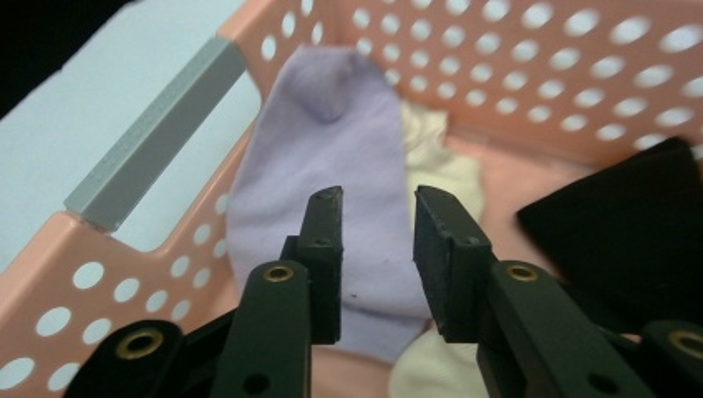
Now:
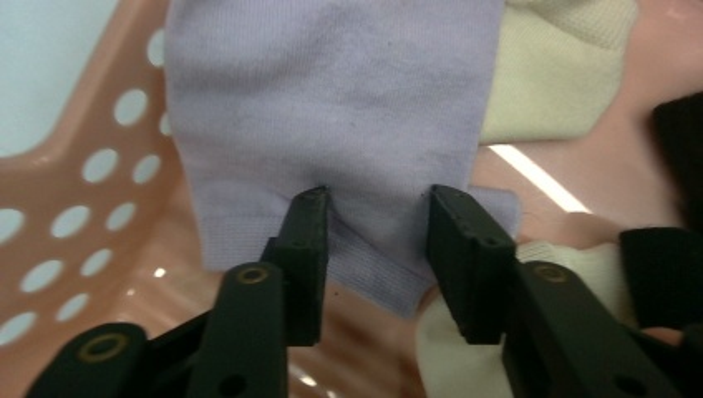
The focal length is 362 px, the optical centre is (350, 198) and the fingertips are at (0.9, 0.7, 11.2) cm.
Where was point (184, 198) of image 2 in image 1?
[227, 299]
